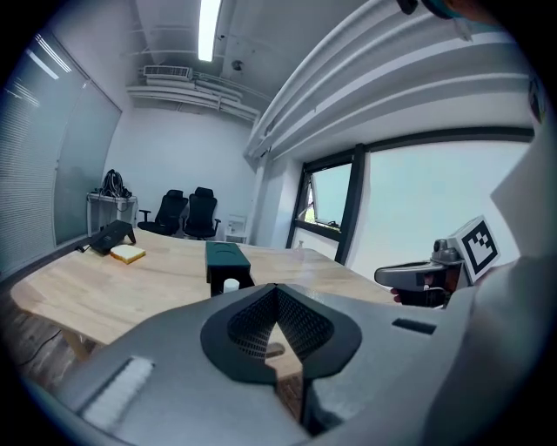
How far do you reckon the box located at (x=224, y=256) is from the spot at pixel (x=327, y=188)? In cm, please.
160.2 centimetres
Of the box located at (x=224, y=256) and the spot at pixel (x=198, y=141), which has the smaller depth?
the box located at (x=224, y=256)
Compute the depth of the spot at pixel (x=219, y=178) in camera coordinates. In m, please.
2.414 metres
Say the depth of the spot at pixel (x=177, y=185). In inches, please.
81.1 inches
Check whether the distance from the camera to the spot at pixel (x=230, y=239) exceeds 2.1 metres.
yes
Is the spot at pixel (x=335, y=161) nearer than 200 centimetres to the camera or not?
yes
